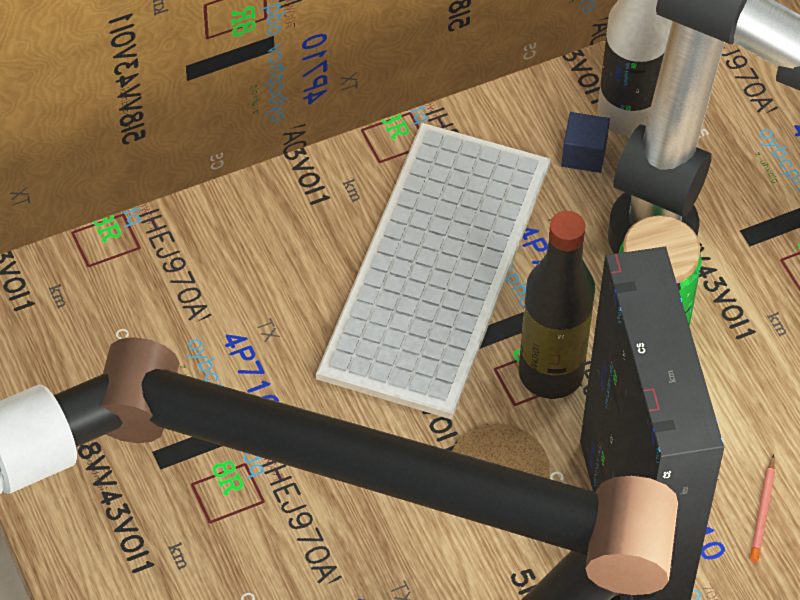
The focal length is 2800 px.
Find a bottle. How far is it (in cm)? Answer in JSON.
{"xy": [557, 313], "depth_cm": 242.1}
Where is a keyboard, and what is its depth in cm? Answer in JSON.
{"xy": [434, 271], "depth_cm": 259.2}
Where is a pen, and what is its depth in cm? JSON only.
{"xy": [763, 512], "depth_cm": 246.6}
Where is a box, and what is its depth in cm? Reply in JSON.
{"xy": [652, 403], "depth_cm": 218.7}
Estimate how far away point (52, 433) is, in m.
2.265
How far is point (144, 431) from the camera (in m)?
2.314
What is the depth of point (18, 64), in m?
2.771
